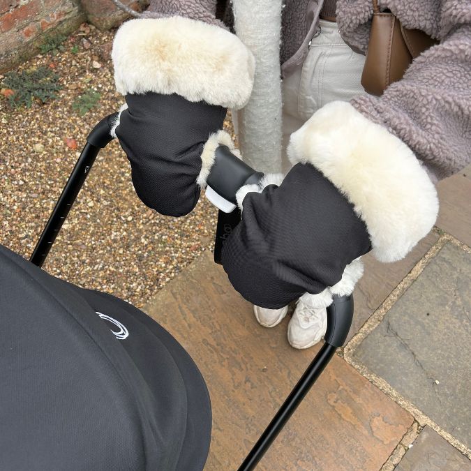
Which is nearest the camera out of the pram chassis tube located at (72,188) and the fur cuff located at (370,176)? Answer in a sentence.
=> Of the pram chassis tube located at (72,188) and the fur cuff located at (370,176), the lower depth value goes to the fur cuff.
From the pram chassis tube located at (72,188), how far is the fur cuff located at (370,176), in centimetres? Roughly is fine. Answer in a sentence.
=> The vector from the pram chassis tube located at (72,188) to the fur cuff located at (370,176) has a length of 59 centimetres.
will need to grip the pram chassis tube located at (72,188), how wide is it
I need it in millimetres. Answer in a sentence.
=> The real-world width of the pram chassis tube located at (72,188) is close to 25 millimetres.
